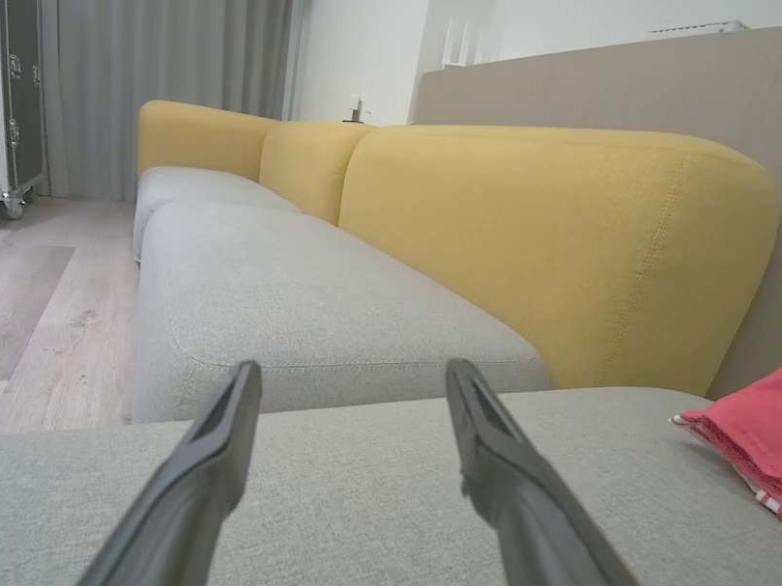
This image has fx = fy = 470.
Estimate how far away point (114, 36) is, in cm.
279.5
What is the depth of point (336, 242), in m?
1.107
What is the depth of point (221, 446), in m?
0.078
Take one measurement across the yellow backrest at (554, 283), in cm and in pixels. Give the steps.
Real span ≈ 43.3 cm
Opposite edges: (550, 376), (563, 129)
Span in pixels = √((563 - 550)² + (376 - 129)²) = 247 px
